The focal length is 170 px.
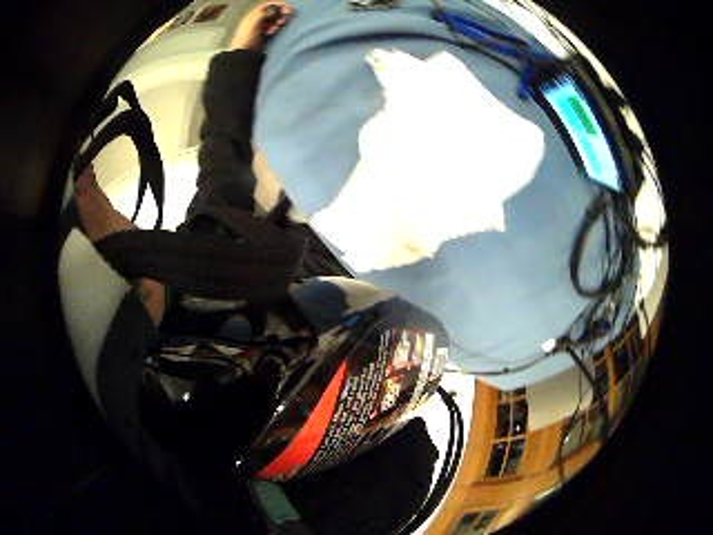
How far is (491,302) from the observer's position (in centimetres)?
20.4

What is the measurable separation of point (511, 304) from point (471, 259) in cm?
10.3

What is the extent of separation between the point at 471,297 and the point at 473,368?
0.769ft

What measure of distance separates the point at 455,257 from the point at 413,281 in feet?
0.23

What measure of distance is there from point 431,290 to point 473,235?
0.328 ft

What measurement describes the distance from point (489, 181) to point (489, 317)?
0.20 meters

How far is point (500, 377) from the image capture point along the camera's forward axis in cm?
29.5

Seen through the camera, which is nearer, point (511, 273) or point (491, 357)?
point (511, 273)

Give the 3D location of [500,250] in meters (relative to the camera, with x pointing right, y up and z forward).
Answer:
(0.164, 0.007, 0.170)

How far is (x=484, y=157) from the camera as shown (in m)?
0.11

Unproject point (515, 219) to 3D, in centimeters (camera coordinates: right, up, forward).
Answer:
(16.9, 4.1, 14.6)

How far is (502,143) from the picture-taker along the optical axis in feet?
0.32

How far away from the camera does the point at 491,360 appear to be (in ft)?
0.86

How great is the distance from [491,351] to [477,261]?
0.21 metres

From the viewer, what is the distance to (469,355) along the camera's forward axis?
274 millimetres

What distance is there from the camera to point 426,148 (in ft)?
0.44

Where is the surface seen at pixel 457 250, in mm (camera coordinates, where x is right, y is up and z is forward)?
(116, 7, 193)

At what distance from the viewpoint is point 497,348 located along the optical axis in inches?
9.45

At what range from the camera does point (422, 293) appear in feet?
0.80
